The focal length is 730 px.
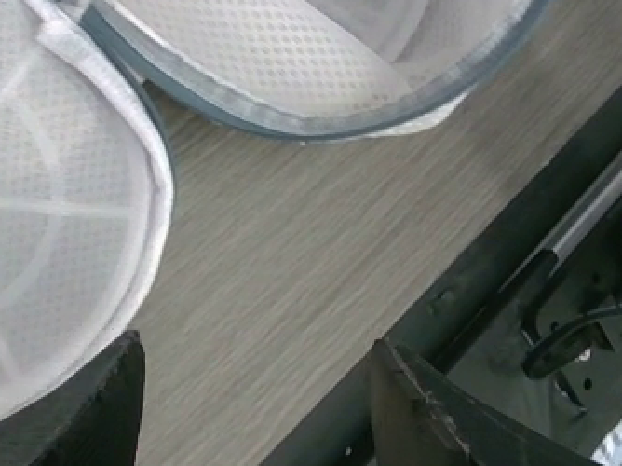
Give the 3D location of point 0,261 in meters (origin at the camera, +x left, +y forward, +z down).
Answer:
(0.107, 0.248, 0.010)

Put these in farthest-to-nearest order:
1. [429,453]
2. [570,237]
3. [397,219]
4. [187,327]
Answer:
1. [570,237]
2. [397,219]
3. [187,327]
4. [429,453]

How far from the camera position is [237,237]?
0.987ft

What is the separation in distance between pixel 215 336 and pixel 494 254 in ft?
0.56

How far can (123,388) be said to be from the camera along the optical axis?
0.12 meters

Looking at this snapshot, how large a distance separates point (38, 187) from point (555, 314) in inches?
10.40

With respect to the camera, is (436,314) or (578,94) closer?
(436,314)

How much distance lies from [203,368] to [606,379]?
0.765 ft

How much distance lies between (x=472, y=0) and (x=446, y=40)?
3.1 cm

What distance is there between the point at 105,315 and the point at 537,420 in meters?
0.24

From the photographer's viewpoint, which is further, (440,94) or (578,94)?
(578,94)

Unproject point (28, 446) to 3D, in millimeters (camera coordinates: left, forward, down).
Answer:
(34, 84, 25)

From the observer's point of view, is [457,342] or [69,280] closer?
[69,280]

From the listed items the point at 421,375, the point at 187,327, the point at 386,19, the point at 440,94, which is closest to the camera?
the point at 421,375

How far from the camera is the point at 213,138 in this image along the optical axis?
11.67 inches

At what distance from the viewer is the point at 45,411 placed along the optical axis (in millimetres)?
97

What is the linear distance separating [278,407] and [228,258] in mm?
67

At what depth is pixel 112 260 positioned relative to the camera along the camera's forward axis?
25.3 cm

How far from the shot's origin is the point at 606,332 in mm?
393

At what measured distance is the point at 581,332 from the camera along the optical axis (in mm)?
384

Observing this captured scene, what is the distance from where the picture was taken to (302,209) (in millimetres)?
316

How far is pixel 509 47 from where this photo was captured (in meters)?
0.23

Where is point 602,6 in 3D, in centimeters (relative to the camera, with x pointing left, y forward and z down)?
(-16.2, 41.6, -12.5)
